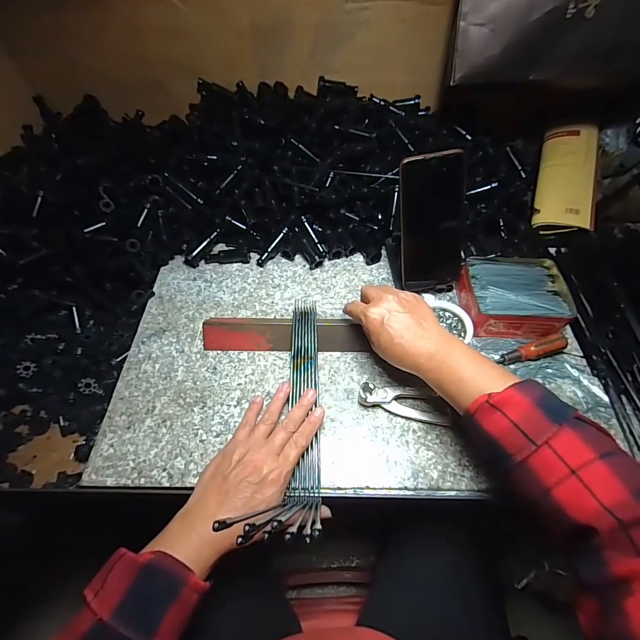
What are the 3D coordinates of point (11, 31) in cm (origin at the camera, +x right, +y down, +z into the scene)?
(-49.0, -45.8, 55.9)

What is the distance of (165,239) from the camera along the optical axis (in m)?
0.52

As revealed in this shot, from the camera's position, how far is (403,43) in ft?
1.77

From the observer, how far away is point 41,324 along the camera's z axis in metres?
0.46

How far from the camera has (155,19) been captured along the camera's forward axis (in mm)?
532

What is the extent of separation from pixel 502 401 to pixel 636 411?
0.24m

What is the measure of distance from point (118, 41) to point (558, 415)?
77.6cm

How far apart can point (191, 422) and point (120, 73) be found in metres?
0.59

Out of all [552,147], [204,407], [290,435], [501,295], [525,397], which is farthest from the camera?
[552,147]

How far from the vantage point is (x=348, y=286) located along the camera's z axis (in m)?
0.50

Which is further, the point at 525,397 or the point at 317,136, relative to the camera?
the point at 317,136

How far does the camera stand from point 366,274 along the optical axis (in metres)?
0.51

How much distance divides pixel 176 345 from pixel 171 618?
27.6cm

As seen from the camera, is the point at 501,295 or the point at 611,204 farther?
the point at 611,204

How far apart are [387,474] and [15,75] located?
2.707ft

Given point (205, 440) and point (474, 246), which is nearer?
point (205, 440)

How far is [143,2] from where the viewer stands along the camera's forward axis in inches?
20.41

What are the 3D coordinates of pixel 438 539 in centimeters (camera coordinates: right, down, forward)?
(15.6, 29.2, 44.9)

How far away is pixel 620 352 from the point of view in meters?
0.41

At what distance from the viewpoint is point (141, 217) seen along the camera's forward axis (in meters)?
0.52

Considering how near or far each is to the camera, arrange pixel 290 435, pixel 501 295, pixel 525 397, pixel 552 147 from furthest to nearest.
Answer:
pixel 552 147
pixel 501 295
pixel 290 435
pixel 525 397

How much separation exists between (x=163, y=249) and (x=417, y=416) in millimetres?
429

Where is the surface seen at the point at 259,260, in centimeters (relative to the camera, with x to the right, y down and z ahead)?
(-9.1, -8.9, 52.1)
